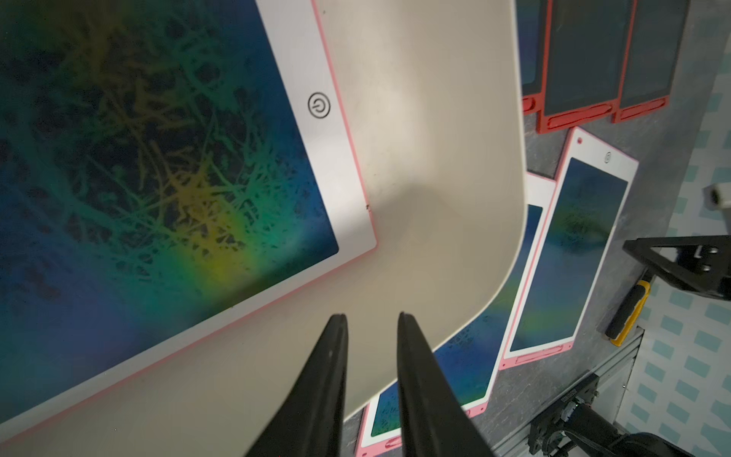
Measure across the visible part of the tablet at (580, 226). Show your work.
Actual size ~ 29.3 cm
Edge pixels: (541, 358), (605, 143)
Apparent size = sqrt((605 - 541)**2 + (358 - 143)**2) = 224 px
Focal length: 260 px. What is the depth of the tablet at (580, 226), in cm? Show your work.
Distance from the camera = focal length * actual size / apparent size = 260 * 29.3 / 224 = 34.0 cm
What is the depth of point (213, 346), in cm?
14.7
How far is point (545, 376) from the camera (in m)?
0.408
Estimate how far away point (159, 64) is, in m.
0.116
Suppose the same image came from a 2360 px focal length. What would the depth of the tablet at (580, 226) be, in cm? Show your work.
Distance from the camera = focal length * actual size / apparent size = 2360 * 29.3 / 224 = 308.7 cm
